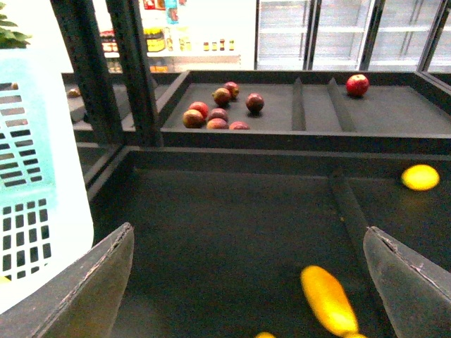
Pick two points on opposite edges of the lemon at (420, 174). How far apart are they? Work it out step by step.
True size ≈ 7.3 cm
Edges: (420, 164), (420, 190)
Size in pixels = 190 - 164 = 26 px
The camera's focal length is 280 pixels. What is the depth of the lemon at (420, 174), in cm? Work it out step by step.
Depth = focal length × true size / size in pixels = 280 × 7.3 / 26 = 78.6 cm
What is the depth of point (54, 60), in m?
0.297
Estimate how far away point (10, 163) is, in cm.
37.3
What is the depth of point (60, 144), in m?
0.258
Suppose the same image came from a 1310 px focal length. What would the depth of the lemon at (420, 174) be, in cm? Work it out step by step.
Depth = focal length × true size / size in pixels = 1310 × 7.3 / 26 = 367.8 cm
